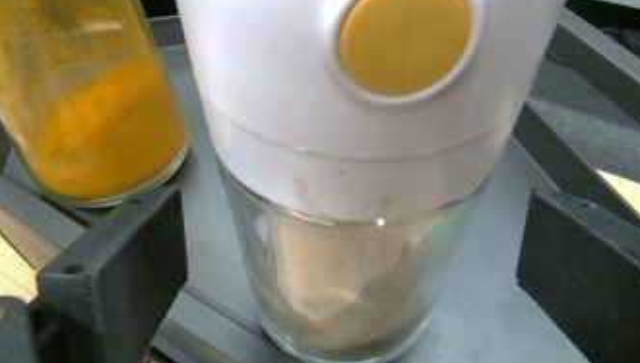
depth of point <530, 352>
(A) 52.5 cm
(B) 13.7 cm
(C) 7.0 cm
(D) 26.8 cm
B
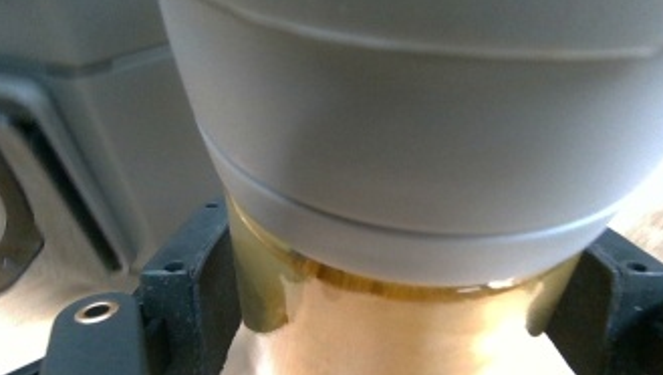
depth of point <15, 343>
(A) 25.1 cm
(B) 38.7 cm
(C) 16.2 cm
C
